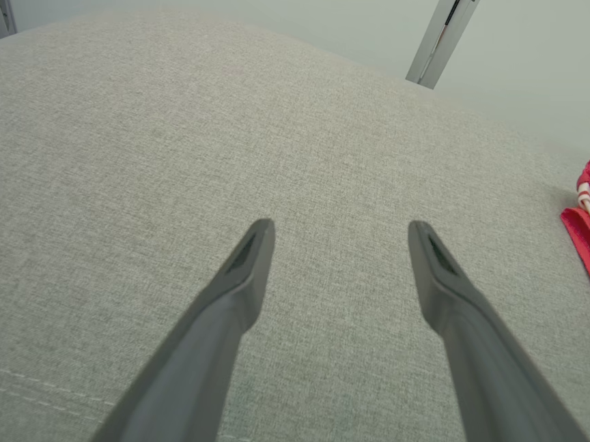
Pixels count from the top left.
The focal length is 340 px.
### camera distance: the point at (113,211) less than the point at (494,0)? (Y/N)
Y

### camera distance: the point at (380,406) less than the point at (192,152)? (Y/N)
Y

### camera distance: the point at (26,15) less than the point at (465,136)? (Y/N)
N

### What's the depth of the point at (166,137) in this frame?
approximately 23.5 cm

